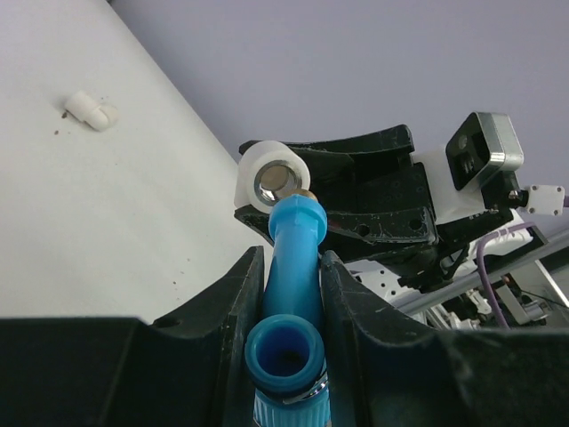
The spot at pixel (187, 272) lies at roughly 50.3 centimetres from the camera.
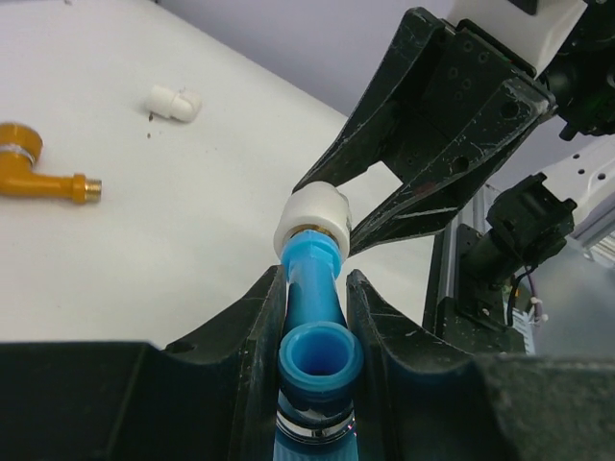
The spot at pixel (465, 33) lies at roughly 18.6 centimetres from the camera.
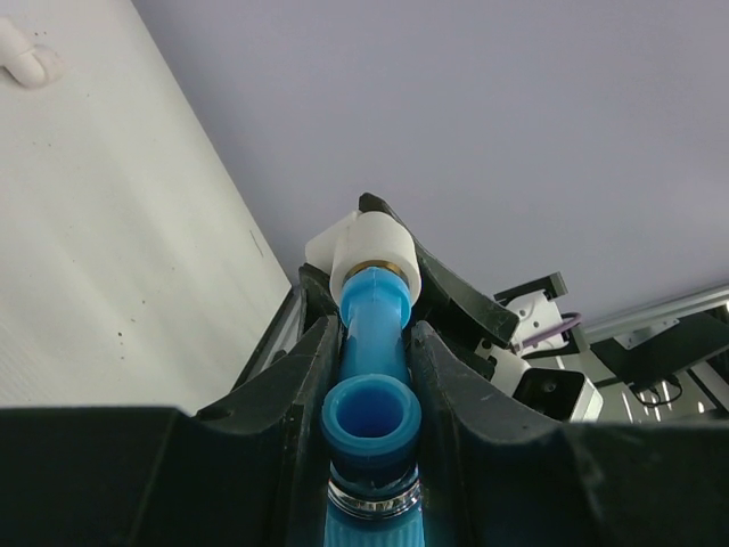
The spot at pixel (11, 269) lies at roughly 35.2 centimetres from the camera.
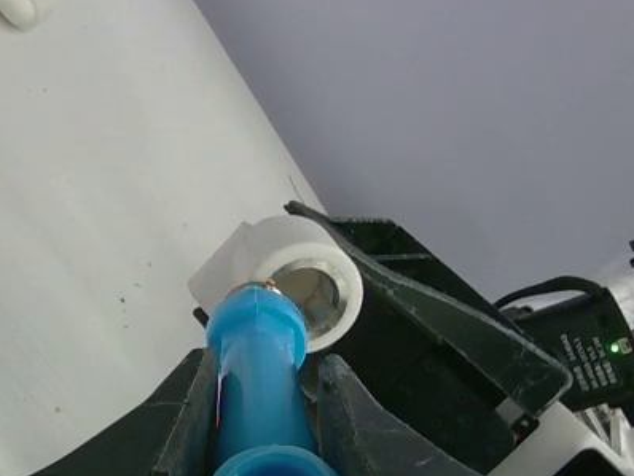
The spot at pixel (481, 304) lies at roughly 25.8 centimetres from the camera.
